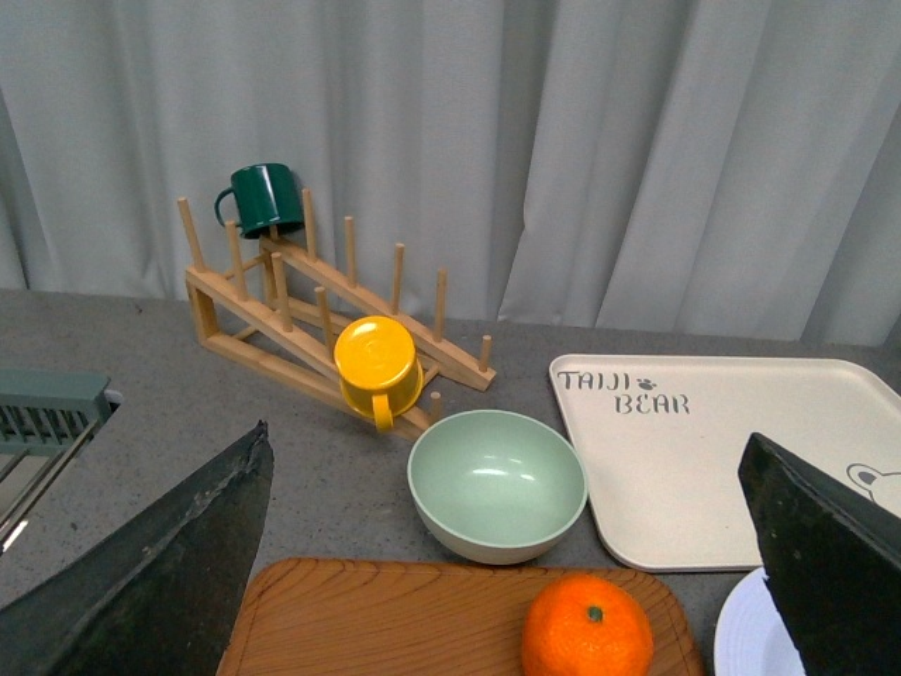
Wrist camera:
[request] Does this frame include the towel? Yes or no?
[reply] No.
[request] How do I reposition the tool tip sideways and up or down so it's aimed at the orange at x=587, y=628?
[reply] Approximately 6.5 centimeters to the right and 21.7 centimeters down.
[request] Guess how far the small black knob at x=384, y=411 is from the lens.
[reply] I can't spot any small black knob.
